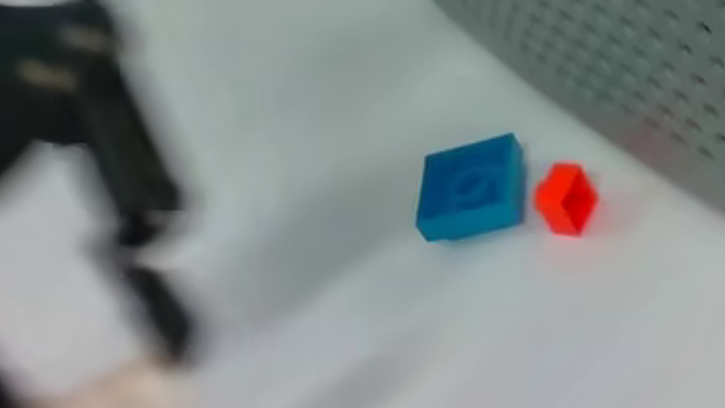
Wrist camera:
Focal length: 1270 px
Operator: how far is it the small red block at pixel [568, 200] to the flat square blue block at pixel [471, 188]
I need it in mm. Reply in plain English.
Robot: Measured in 3D, the distance from the small red block at pixel [568, 200] to the flat square blue block at pixel [471, 188] is 37 millimetres.
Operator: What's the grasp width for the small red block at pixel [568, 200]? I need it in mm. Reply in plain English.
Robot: The small red block at pixel [568, 200] is approximately 18 millimetres in width.
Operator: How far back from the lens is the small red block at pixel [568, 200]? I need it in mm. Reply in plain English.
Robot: The depth of the small red block at pixel [568, 200] is 372 millimetres.
